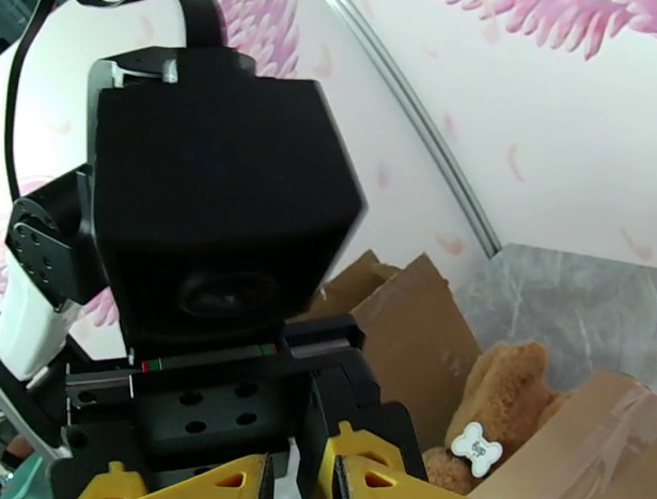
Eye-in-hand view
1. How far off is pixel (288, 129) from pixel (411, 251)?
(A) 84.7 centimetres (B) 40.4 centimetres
A
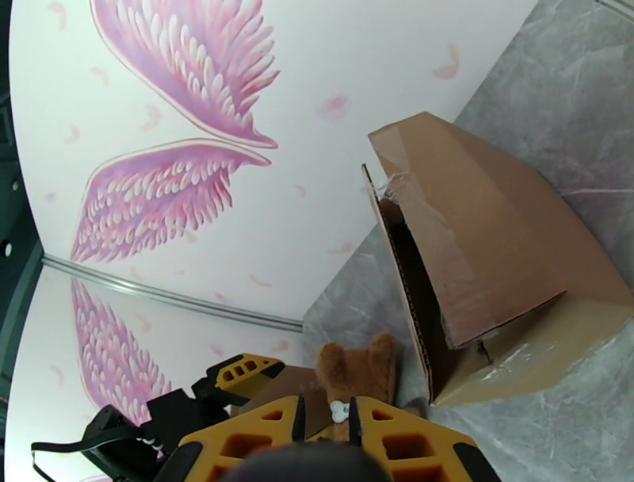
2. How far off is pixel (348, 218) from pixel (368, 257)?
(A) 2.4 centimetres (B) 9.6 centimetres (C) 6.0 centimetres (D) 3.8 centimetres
B
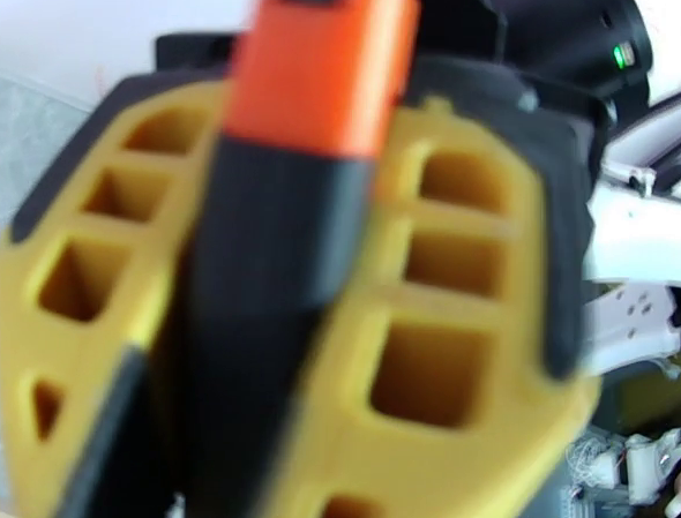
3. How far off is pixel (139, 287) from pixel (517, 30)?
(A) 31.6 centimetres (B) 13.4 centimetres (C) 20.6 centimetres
B
